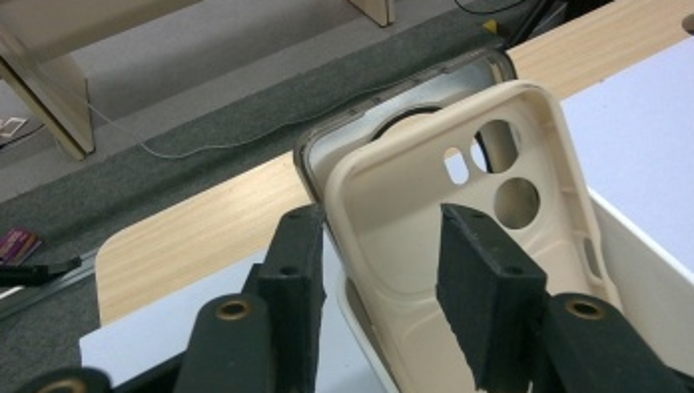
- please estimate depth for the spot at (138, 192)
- About 1.372 m from the camera.
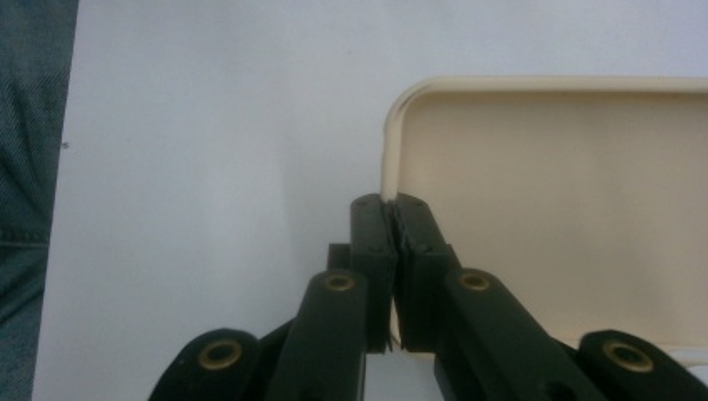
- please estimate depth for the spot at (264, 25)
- About 0.206 m from the camera.
